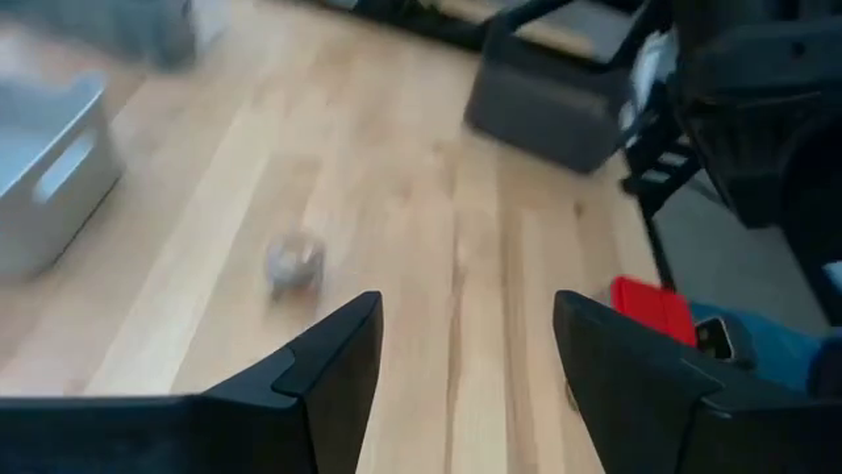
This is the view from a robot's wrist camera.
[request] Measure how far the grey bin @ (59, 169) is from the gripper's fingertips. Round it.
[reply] 0.30 meters.
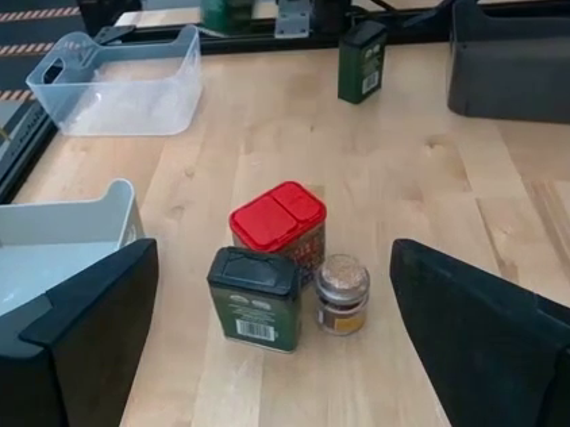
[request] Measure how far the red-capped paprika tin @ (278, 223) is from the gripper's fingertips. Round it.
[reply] 0.21 meters.
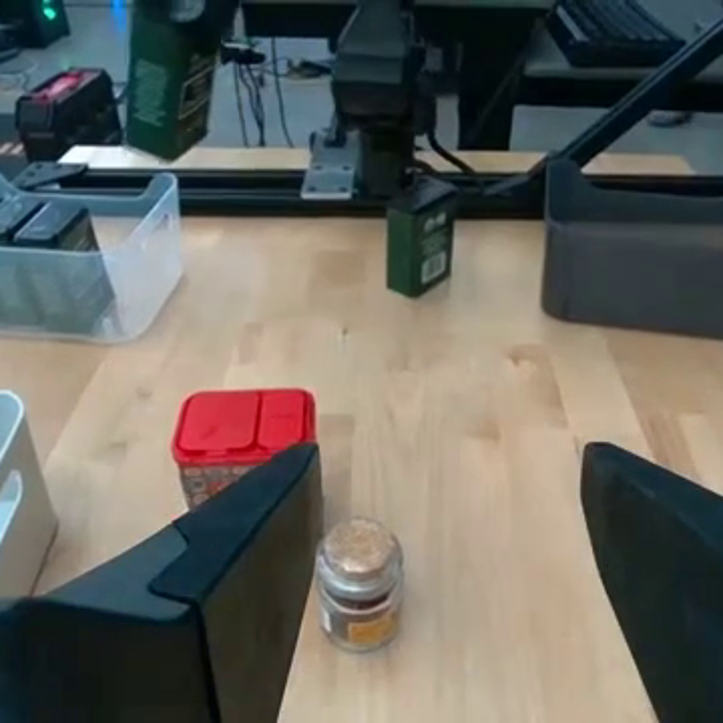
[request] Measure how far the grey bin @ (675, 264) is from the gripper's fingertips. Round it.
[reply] 0.42 meters.
